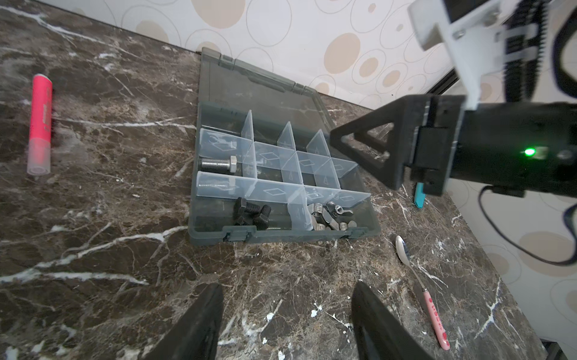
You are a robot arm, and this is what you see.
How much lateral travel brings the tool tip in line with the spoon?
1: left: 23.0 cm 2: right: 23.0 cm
2
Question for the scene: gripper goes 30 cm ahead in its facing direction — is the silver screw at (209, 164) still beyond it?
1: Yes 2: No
2
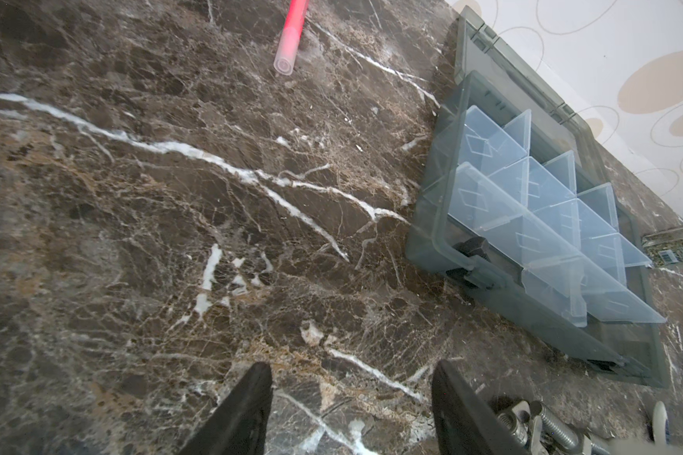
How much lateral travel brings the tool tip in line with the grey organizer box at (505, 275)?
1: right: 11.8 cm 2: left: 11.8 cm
1
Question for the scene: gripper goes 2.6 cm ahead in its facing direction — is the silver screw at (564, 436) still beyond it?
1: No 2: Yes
2
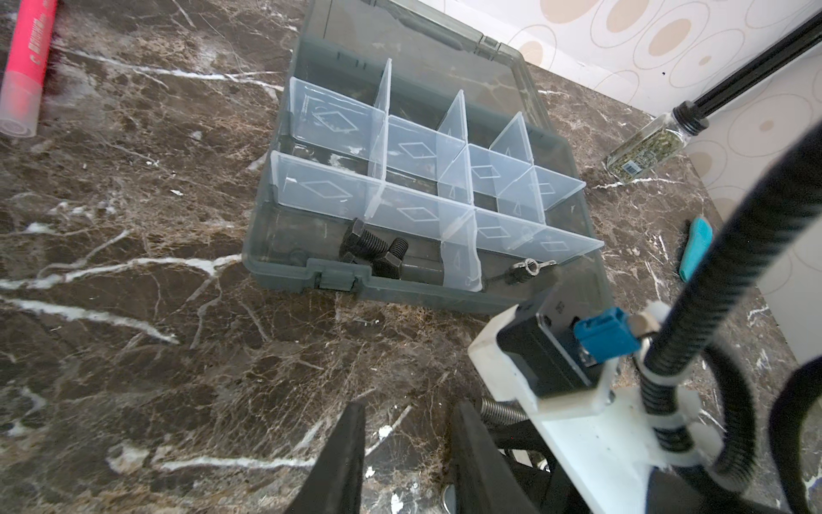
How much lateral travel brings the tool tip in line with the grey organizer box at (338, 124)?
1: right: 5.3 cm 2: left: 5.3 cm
2
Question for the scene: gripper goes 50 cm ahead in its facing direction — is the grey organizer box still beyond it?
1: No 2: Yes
1
